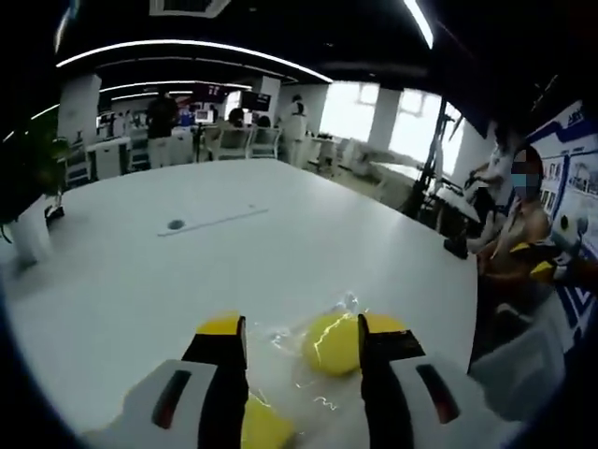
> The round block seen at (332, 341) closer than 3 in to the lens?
Nope.
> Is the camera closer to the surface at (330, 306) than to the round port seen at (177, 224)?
Yep.
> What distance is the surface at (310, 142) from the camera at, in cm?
408.2
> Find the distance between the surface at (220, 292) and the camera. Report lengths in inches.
10.2
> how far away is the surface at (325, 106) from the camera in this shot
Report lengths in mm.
5070
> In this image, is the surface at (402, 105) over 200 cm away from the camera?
Yep.
